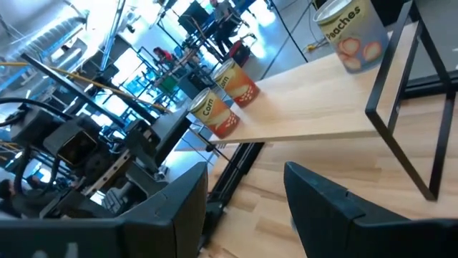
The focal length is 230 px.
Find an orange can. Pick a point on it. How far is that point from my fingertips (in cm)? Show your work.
Where the fingertips would meet: pixel (250, 170), depth ≈ 10.9 cm
Orange can: pixel (231, 78), depth ≈ 51.7 cm
Ahead = object depth − fingertip depth = 51.7 − 10.9 = 40.8 cm
Right of the fingertips ≈ -0.3 cm
Down from the fingertips ≈ -13.4 cm
Straight-line distance = √(ahead² + right² + down²) = √(40.8² + (-0.3)² + (-13.4)²) = 42.9 cm
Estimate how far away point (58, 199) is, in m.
0.30
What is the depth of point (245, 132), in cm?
46.5
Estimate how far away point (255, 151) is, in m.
0.67
